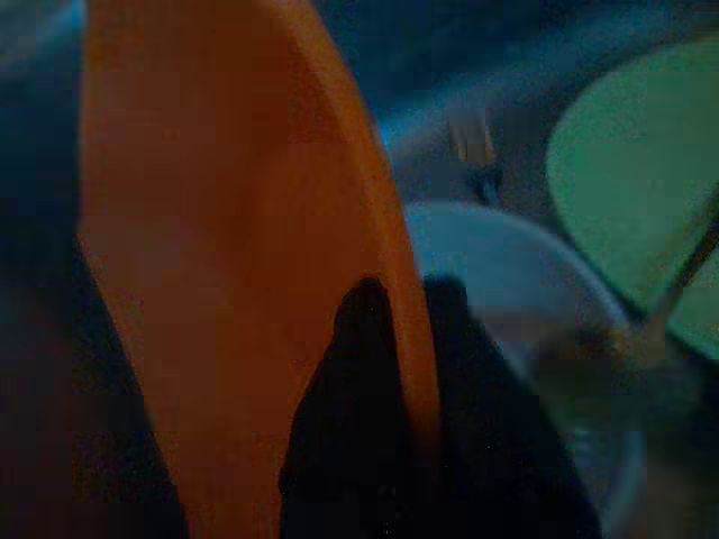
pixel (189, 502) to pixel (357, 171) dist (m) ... 0.167
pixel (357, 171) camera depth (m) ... 0.064
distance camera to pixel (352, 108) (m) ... 0.064
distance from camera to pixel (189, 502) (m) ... 0.177
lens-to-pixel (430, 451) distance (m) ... 0.062
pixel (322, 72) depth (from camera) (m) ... 0.064
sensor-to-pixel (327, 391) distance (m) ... 0.065
